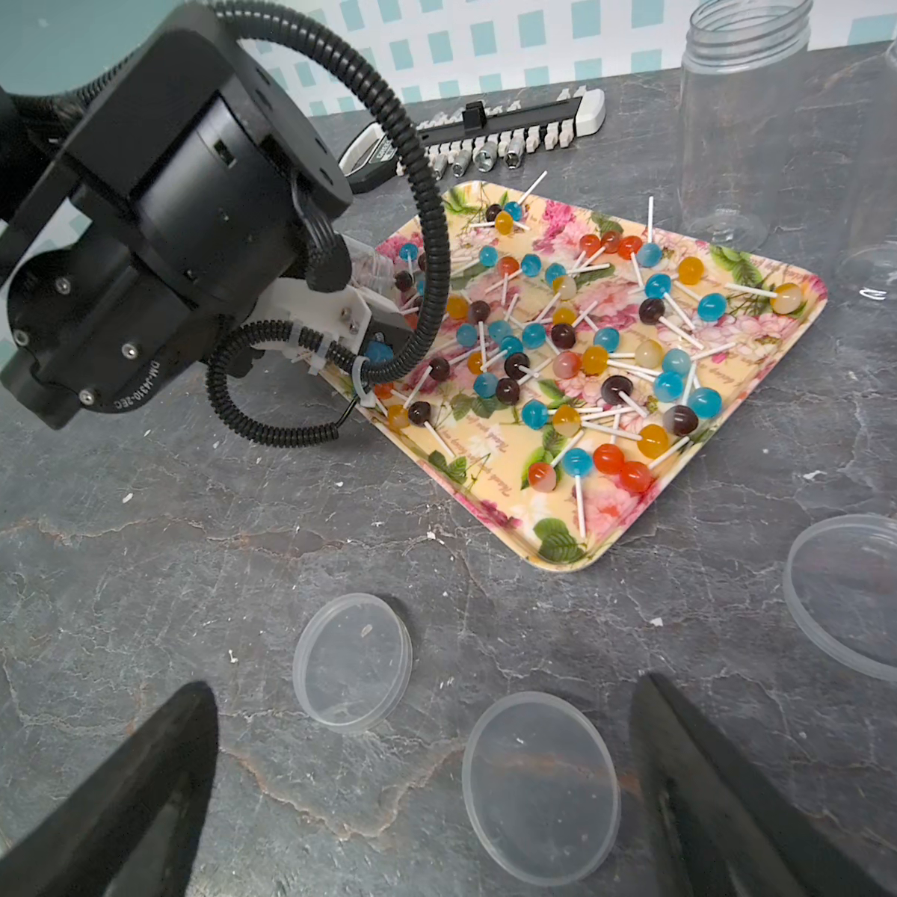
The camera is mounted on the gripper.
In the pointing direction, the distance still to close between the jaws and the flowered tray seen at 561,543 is 5.1 inches.
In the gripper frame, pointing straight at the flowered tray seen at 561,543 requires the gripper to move down.
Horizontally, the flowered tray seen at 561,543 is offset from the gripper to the right.
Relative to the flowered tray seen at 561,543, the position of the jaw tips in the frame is lower.
